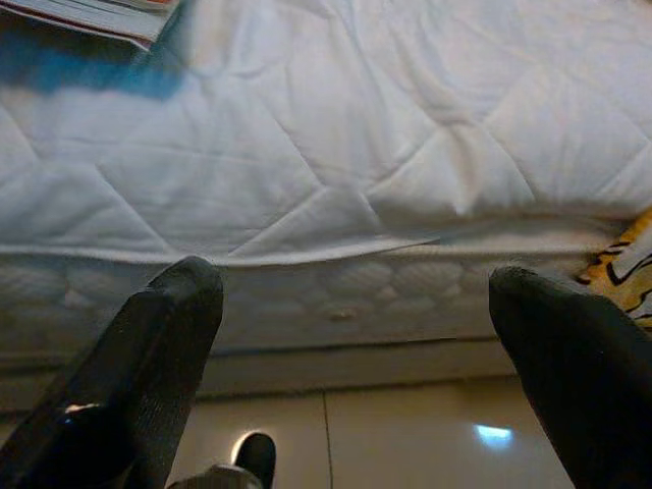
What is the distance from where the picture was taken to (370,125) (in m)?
0.316

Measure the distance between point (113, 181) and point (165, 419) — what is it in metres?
0.256

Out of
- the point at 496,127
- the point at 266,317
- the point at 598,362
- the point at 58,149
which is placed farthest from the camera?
the point at 266,317

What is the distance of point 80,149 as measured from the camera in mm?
278

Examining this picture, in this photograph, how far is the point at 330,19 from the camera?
35.3cm

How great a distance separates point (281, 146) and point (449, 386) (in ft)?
2.258

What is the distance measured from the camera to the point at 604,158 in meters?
0.347

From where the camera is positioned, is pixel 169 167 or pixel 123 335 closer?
pixel 123 335

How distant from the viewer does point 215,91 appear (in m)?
0.302

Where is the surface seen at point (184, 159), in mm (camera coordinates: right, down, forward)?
(-98, -58, 292)

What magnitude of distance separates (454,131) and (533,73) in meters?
0.103

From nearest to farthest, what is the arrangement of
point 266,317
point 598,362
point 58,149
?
point 598,362 < point 58,149 < point 266,317

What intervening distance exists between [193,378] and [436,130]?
292mm

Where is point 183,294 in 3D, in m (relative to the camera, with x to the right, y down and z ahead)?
(-0.026, 0.010, 0.077)

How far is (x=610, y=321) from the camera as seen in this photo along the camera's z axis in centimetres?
6.7

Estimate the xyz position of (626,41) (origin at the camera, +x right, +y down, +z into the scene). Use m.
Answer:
(0.287, -0.191, 0.392)

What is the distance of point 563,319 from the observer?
7.2cm

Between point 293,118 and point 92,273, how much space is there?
0.196 metres

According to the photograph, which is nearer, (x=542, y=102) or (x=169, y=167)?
(x=169, y=167)

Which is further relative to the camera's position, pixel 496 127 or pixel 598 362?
pixel 496 127

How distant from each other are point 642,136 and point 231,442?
2.271 ft

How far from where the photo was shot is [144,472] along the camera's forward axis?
0.063 metres

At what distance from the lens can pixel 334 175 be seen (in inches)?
12.08
